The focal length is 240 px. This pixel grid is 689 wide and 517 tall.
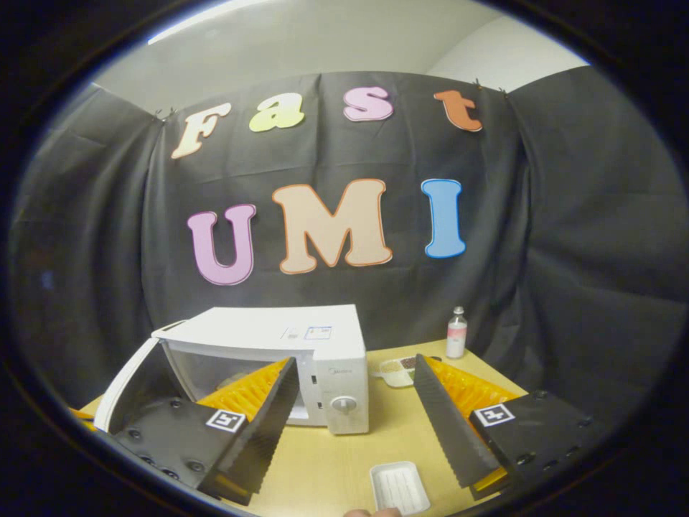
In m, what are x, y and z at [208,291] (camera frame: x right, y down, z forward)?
(-0.496, 0.131, 0.714)

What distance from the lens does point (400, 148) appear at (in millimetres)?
674

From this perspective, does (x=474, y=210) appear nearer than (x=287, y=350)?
No

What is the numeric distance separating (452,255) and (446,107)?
68.2 cm

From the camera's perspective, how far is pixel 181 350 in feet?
1.110

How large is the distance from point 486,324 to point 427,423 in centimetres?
58.2

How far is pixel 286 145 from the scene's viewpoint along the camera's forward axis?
68.0 cm

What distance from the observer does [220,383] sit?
44.4 centimetres

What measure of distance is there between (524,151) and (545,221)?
1.162ft

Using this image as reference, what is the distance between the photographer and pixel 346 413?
0.315m

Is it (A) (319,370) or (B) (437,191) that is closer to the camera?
(A) (319,370)

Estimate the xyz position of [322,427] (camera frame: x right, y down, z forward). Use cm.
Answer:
(-5.3, 41.5, 36.2)

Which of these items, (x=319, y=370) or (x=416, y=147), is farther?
(x=416, y=147)

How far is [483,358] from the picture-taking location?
777 mm

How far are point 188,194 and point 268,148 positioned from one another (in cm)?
35.8

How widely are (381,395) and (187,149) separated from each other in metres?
1.187

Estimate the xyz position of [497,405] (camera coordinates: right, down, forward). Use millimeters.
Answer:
(65, 71, 60)

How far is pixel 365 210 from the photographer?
696 mm

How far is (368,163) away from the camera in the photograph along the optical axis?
681 millimetres

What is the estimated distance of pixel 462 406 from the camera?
0.077 metres

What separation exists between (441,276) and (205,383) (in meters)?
0.805
